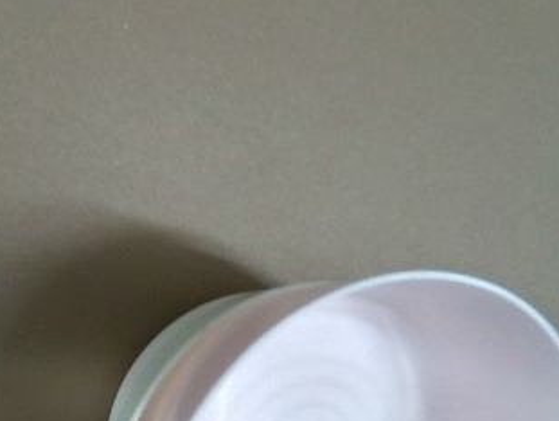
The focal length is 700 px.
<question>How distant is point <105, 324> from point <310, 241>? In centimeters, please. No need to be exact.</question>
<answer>Approximately 7 centimeters</answer>
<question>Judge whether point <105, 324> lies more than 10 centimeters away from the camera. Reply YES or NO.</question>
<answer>YES</answer>
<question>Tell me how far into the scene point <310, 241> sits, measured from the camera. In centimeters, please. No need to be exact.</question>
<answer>Approximately 23 centimeters</answer>
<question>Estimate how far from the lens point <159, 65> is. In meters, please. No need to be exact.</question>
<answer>Approximately 0.21 meters</answer>
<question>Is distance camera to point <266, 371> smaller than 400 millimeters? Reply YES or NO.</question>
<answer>YES</answer>
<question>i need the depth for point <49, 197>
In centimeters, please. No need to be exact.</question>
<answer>Approximately 19 centimeters</answer>
